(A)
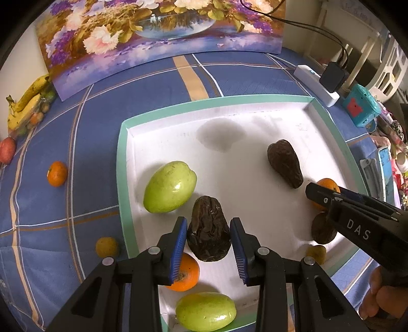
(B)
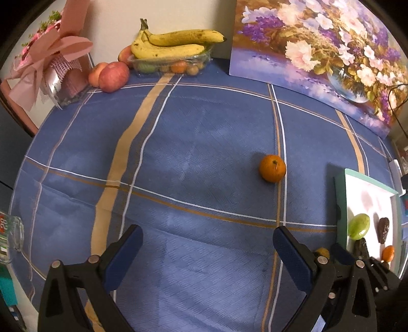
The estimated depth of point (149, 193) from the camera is 0.185 m.
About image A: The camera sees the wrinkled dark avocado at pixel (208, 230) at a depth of 0.111 m.
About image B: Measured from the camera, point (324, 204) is 0.183 m away.
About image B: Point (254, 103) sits 0.249 m from the camera.
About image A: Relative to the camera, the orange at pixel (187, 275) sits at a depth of 0.103 m.
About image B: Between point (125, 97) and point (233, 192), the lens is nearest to point (233, 192).
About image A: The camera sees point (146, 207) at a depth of 0.126 m.
